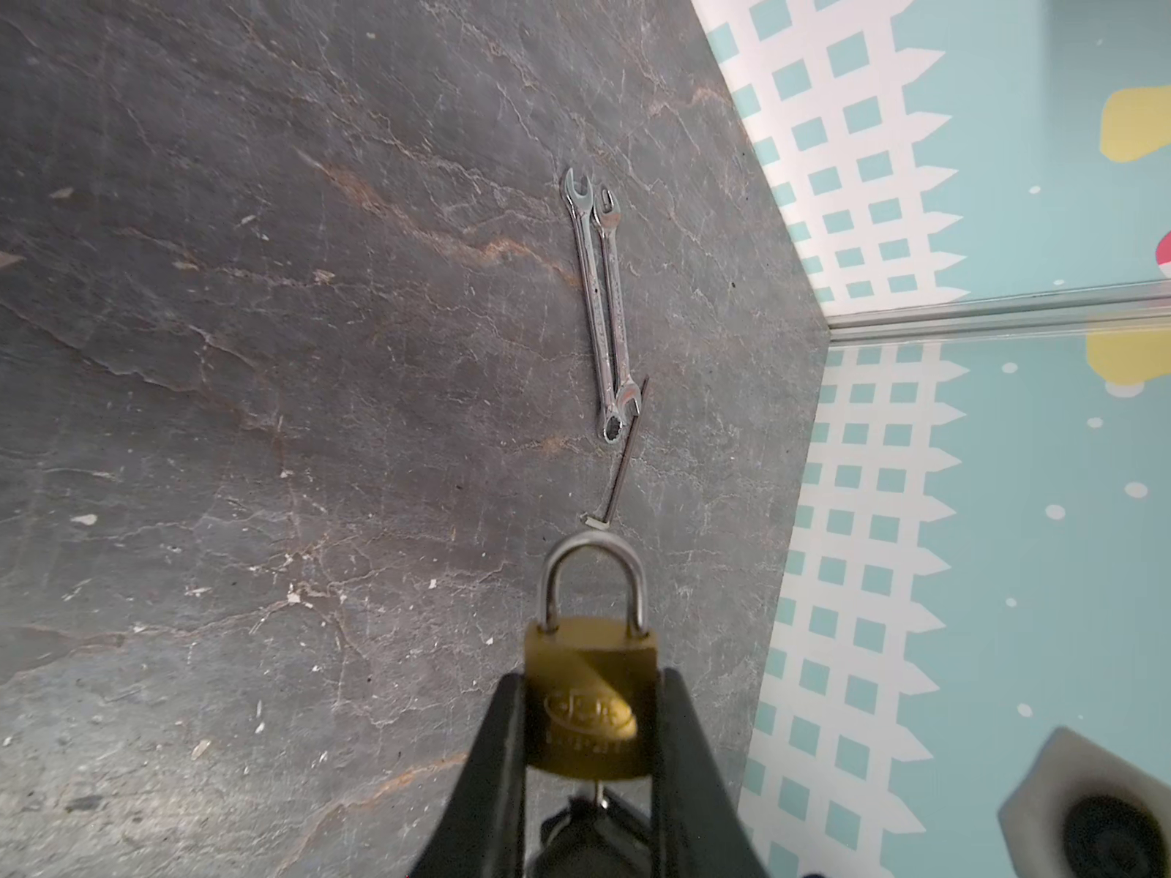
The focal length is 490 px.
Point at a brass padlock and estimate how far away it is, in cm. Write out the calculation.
Position in the image: (590, 660)
Edges: (525, 654), (656, 654)
Apparent span = 656 - 525 = 131 px
Real span ~ 2.4 cm
Depth = focal length * real span / apparent span = 490 * 2.4 / 131 = 9.0 cm
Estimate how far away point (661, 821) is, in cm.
6.1
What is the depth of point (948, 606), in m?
0.531
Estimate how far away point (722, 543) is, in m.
0.481
